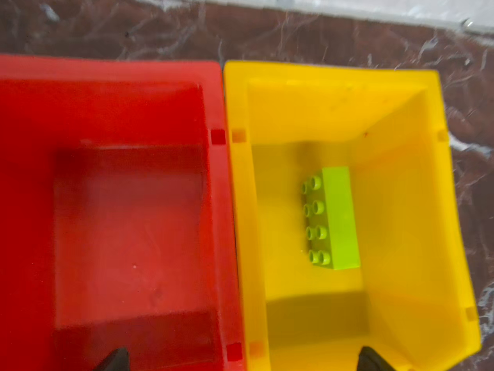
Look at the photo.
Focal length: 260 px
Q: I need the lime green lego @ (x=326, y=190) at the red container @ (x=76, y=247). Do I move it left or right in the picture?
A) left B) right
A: A
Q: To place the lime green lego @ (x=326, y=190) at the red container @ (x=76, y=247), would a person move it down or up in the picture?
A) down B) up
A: A
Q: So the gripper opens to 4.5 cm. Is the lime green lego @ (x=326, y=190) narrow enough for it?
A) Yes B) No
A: A
